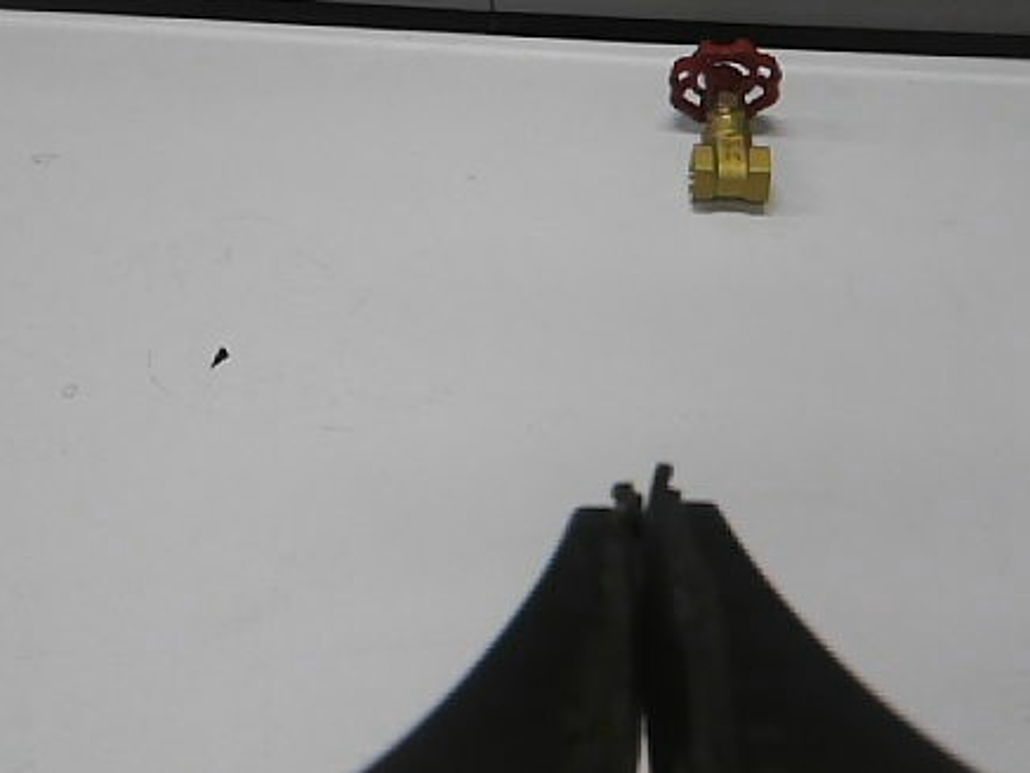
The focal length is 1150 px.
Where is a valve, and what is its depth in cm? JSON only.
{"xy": [722, 83], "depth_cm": 52.8}
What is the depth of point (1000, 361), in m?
0.454
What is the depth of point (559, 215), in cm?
50.2
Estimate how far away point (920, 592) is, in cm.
37.8
